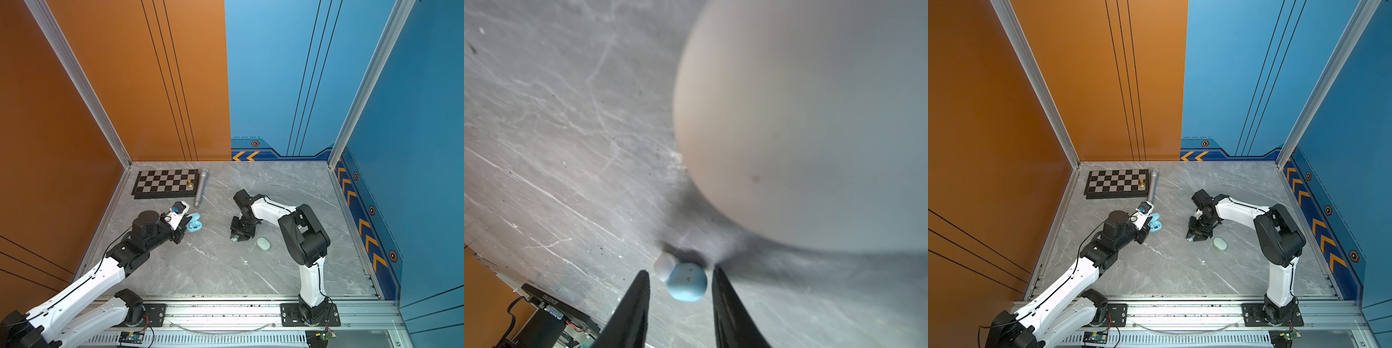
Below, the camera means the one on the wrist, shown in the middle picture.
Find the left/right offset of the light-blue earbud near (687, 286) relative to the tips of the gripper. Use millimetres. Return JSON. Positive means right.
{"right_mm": 4}
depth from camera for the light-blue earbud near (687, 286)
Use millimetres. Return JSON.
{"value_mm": 88}
